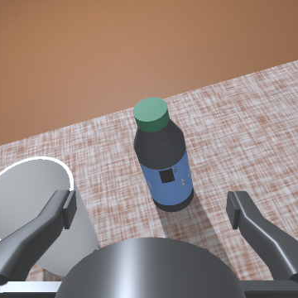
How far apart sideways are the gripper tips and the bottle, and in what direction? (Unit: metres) It comes to 0.008 m right.
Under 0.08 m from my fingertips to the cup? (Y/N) N
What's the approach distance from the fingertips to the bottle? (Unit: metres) That'd be 0.119 m.
